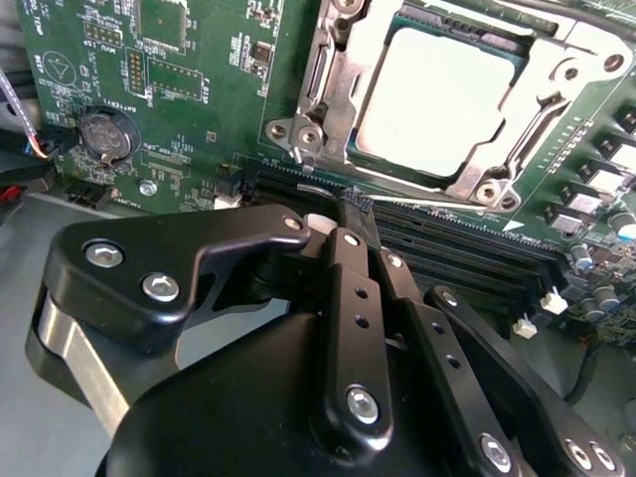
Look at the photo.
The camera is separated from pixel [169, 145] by 0.161 m.
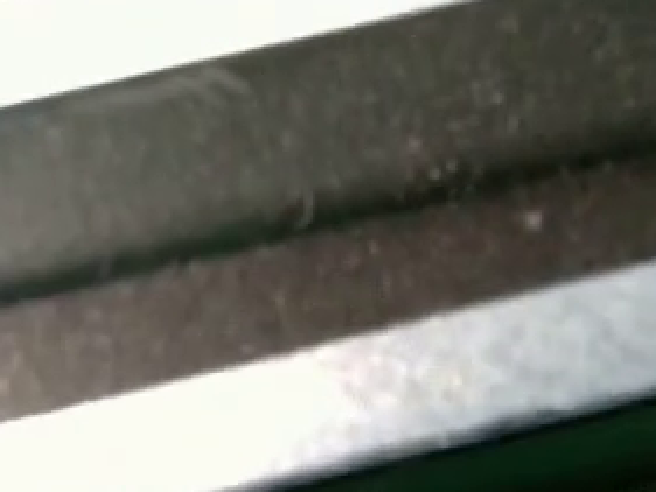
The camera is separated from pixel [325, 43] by 0.041 m.
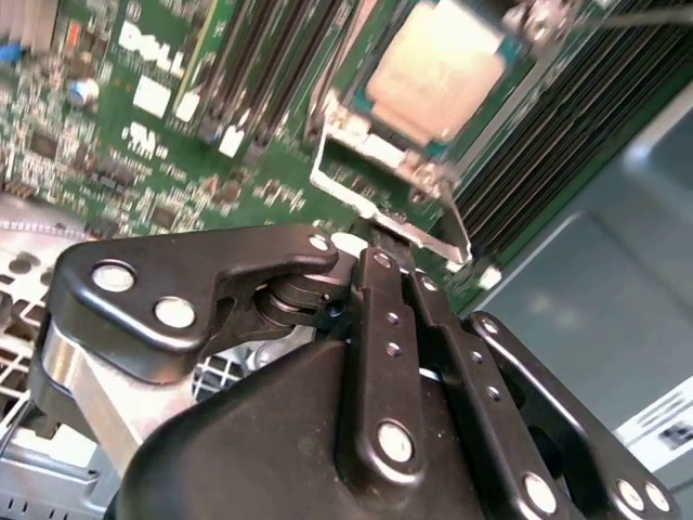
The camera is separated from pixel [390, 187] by 0.201 m.
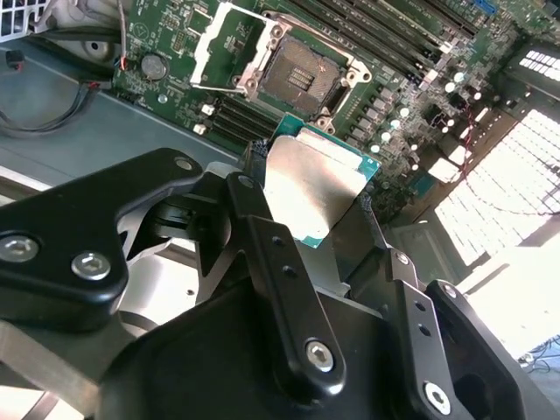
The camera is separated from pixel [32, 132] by 0.218 m.
